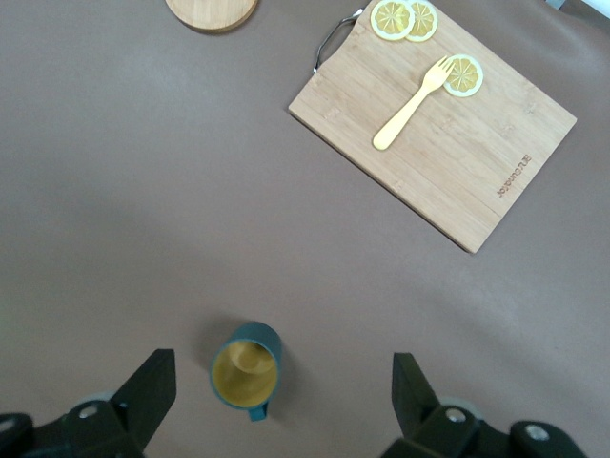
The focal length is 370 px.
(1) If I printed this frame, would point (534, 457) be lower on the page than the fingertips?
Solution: Yes.
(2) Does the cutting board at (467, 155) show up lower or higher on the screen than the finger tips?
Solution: The cutting board at (467, 155) is higher in the photo.
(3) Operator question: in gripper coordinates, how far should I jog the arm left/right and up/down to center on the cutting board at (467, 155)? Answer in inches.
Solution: To center the cutting board at (467, 155) on the tool axis, the gripper moves 9.1 inches to the right and 5.5 inches up.
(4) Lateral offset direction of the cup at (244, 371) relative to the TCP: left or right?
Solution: From what I can see, left.
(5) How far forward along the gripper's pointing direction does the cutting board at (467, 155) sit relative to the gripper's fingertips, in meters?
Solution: Roughly 0.359 meters ahead of the tips.
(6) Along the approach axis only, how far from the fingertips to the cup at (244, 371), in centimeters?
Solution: About 33.9 centimeters.
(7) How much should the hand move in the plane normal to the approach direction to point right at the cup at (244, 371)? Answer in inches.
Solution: To center the cup at (244, 371) on the tool axis, the gripper moves 3.1 inches to the left and 6.4 inches down.
